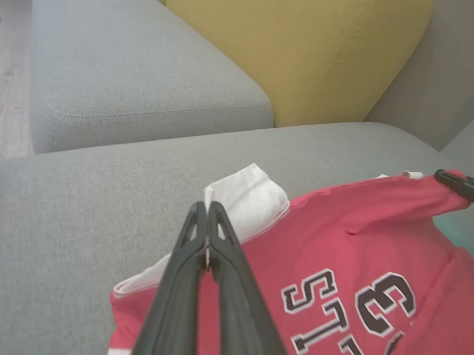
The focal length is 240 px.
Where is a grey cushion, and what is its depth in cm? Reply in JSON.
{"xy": [135, 83], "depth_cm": 50.3}
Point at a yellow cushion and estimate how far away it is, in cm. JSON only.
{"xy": [321, 50], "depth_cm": 54.8}
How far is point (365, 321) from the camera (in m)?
0.22
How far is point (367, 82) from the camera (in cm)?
61.4
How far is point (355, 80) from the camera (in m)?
0.59
